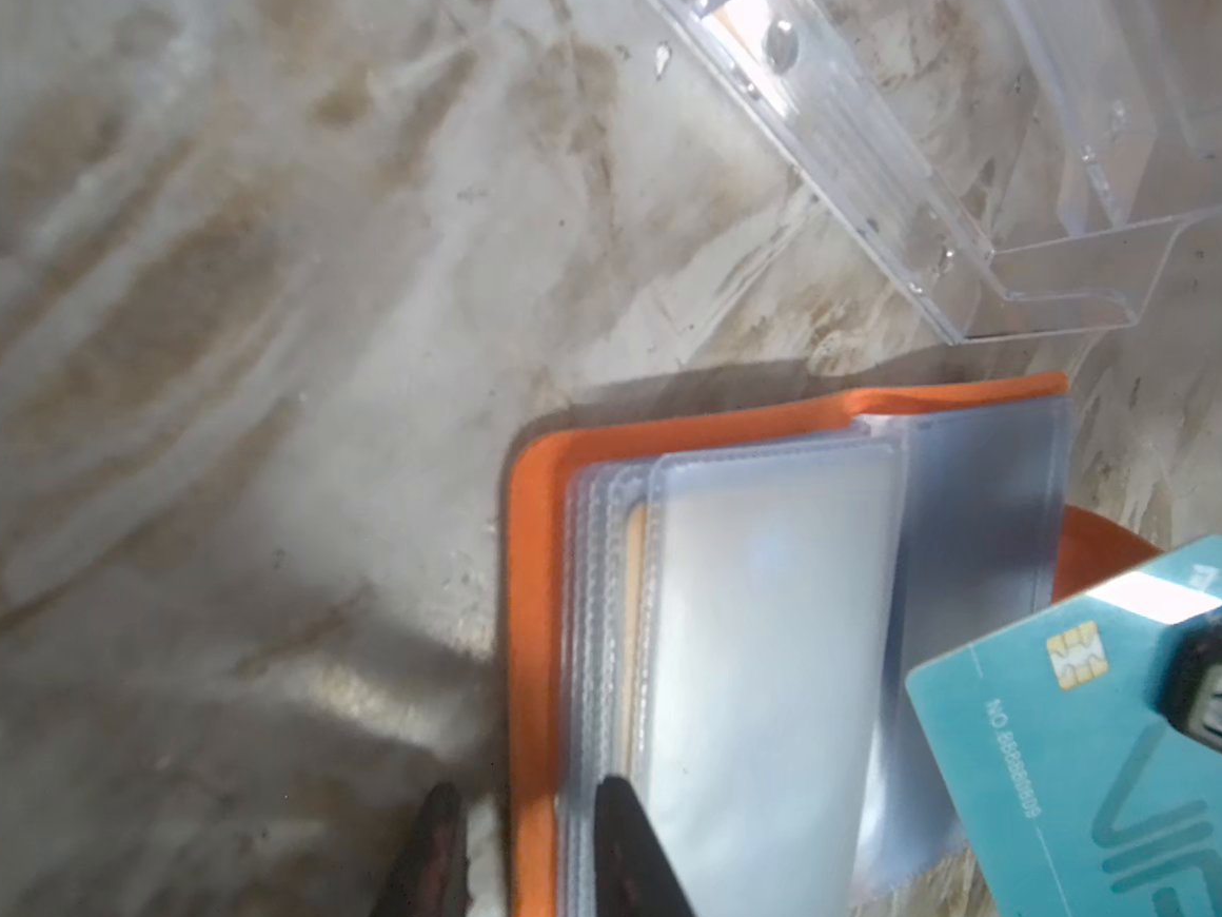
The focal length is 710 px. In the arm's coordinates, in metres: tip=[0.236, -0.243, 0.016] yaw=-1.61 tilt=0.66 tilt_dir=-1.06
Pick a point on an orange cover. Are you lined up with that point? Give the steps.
Orange cover: at (532, 635)
Spot straight below the gripper: (498, 810)
Offset right in the picture ≈ 0.005 m
Offset up in the picture ≈ 0.023 m
Picture right, in the arm's axes = (cos(yaw), sin(yaw)) = (cos(-1.61), sin(-1.61)) = (-0.039, -0.999)
Picture up, in the arm's axes = (-sin(yaw), cos(yaw)) = (0.999, -0.039)
Move = offset right × picture right + offset up × picture up = 0.005 × (-0.039, -0.999) + 0.023 × (0.999, -0.039) = (0.023, -0.006) m
Target = tip + move = (0.236, -0.243) + (0.023, -0.006) = (0.259, -0.249) m
Distance to move = √(0.023² + (-0.006)²) = 0.024 m
Lined up (within 0.02 m)? 0.024 ≥ 0.02, so no
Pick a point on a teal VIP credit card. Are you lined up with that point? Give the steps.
Teal VIP credit card: at (1106, 777)
Spot straight below the gripper: (498, 810)
Offset right in the picture ≈ 0.106 m
Offset up in the picture ≈ -0.014 m (measured parallel to the ground, though from here the point appears above the landing spot)
Picture right, in the arm's axes = (cos(yaw), sin(yaw)) = (cos(-1.61), sin(-1.61)) = (-0.039, -0.999)
Picture up, in the arm's axes = (-sin(yaw), cos(yaw)) = (0.999, -0.039)
Move = offset right × picture right + offset up × picture up = 0.106 × (-0.039, -0.999) + (-0.014) × (0.999, -0.039) = (-0.018, -0.105) m
Target = tip + move = (0.236, -0.243) + (-0.018, -0.105) = (0.218, -0.348) m
Distance to move = √((-0.018)² + (-0.105)²) = 0.107 m
Lined up (within 0.02 m)? 0.107 ≥ 0.02, so no
